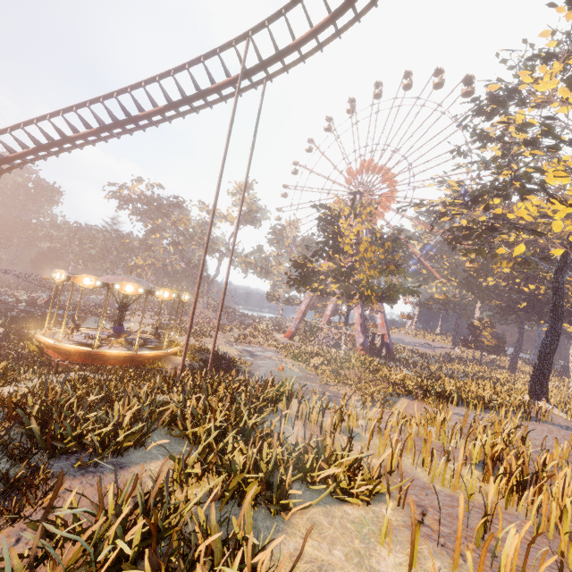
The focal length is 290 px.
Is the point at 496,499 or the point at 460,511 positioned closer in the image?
the point at 460,511

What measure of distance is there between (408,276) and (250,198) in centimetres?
4352

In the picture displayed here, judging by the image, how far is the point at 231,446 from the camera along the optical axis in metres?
6.61

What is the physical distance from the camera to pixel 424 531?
588cm

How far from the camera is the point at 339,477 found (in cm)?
682

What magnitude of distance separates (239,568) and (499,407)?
21.2m

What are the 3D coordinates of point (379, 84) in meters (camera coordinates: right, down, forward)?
(17.22, -37.15, 52.72)

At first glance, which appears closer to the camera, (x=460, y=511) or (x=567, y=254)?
(x=460, y=511)

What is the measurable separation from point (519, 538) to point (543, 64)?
90.1 ft

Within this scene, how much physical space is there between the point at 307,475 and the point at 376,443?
3.88 meters

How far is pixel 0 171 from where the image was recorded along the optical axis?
1894cm

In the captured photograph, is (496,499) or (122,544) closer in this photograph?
(122,544)

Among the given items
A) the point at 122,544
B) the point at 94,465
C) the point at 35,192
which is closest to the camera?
the point at 122,544

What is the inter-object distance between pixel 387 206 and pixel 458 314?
3742cm

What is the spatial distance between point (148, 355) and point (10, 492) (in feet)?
41.1

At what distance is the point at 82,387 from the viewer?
9.45 metres

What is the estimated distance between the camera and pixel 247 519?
4.52 m

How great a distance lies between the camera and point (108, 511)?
4.47 metres

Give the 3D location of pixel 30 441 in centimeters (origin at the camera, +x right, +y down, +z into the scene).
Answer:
(-567, 344, 635)

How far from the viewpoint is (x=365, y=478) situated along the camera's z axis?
24.4ft

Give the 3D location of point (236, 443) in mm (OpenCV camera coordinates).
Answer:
(-1276, 4059, 7359)

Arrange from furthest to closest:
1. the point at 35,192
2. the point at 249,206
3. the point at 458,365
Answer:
the point at 35,192
the point at 249,206
the point at 458,365

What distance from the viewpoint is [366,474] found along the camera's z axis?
6.66 meters
